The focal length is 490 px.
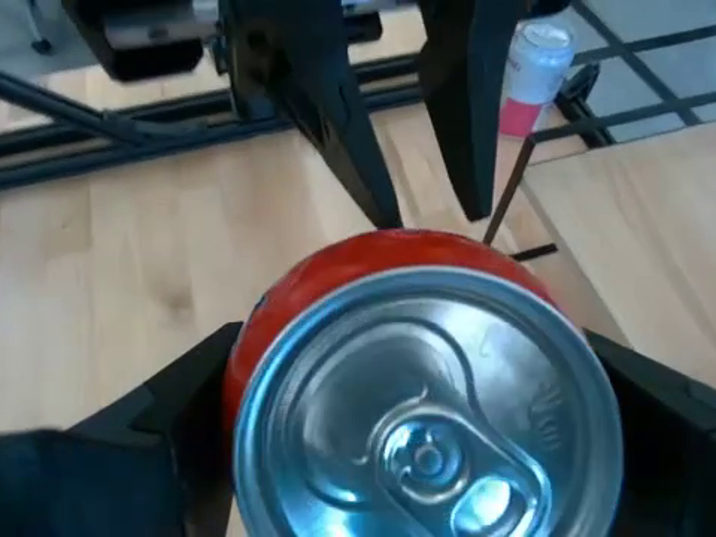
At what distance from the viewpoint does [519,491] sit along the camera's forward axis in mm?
68

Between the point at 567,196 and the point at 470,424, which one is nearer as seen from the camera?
the point at 470,424

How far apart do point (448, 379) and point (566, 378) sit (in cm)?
1.7

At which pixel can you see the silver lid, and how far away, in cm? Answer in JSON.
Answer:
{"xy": [422, 410], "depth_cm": 6.9}

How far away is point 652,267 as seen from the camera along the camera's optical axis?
1.131 feet

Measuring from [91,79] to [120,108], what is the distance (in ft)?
0.267

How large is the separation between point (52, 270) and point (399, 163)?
1.308 feet

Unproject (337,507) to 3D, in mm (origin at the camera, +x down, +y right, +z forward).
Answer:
(35, -3, 70)

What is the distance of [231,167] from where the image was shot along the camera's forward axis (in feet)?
1.894

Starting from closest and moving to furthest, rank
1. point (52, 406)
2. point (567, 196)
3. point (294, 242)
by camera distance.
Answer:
1. point (567, 196)
2. point (52, 406)
3. point (294, 242)

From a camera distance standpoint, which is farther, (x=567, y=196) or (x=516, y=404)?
(x=567, y=196)

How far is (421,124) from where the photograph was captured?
0.629 meters

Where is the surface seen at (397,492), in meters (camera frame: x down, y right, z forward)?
(0.032, 0.006, 0.069)

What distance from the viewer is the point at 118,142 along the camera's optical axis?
0.570 metres

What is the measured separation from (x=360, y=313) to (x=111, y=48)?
10.5 cm

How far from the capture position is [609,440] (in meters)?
0.072

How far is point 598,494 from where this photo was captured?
0.070 meters

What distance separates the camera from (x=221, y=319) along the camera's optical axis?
467 mm
